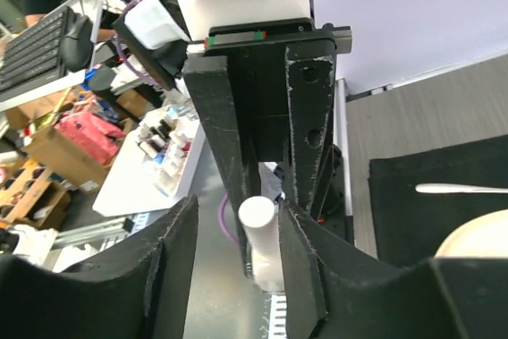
**Please say whether the plate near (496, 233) lies to the right of the robot's hand. Write 1 for yes and 0 for no.**
1

**How much further along its pointing direction must the tool tip go to reach the level of the plate (centimetres)? Digits only.**
11.9

